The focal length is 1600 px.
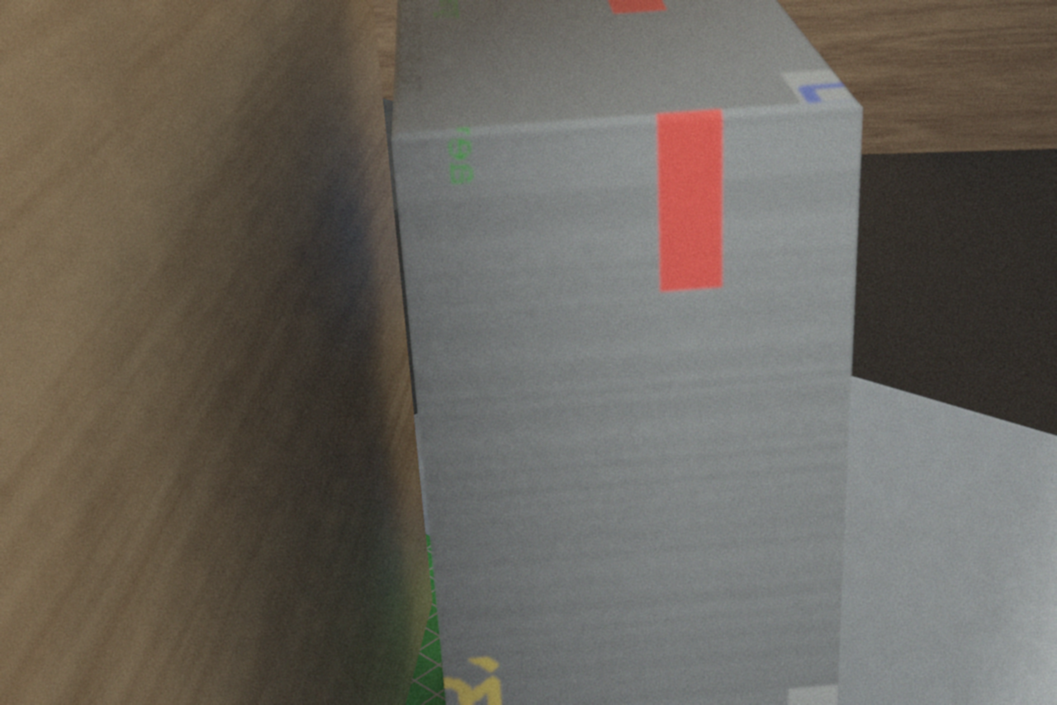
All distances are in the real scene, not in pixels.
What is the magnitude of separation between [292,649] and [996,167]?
318.0 cm

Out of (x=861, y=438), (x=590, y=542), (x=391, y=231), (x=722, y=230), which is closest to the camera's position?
(x=722, y=230)

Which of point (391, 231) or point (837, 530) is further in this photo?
point (391, 231)

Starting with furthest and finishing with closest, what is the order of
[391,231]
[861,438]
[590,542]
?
1. [861,438]
2. [391,231]
3. [590,542]

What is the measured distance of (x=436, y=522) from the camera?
22.2cm

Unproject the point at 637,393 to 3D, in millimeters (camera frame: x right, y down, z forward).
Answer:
(15, 5, 215)

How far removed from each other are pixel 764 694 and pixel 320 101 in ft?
0.52

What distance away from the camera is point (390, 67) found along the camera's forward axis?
3389 millimetres

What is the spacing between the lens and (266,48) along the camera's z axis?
0.950ft

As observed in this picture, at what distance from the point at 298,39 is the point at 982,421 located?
0.31m

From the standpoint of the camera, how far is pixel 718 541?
227 millimetres

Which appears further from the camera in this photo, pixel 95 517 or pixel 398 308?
pixel 398 308

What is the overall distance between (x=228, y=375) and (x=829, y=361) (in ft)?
0.34

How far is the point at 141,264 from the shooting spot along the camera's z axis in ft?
0.74

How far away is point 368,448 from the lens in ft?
1.23

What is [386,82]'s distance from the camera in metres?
3.40

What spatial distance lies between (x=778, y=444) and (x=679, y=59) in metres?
0.05

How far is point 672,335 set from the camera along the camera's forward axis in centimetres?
21.2

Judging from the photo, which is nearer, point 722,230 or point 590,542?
point 722,230

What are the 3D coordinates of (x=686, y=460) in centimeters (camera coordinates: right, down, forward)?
(2.2, 1.5, 22.0)

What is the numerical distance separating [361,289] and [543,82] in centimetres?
16.1

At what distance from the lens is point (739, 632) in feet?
0.77

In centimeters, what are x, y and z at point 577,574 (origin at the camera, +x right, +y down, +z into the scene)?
(0.7, 3.2, 22.8)
